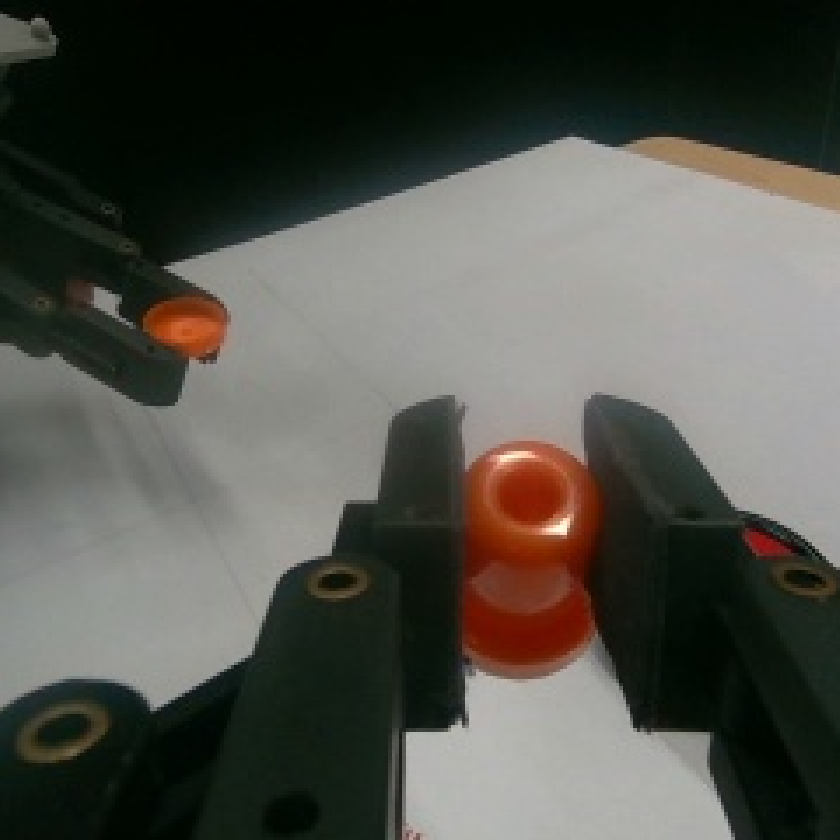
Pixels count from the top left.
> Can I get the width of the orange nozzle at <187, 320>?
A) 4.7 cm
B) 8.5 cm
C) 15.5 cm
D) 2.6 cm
D) 2.6 cm
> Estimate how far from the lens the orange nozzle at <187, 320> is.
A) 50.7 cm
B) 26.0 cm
B) 26.0 cm
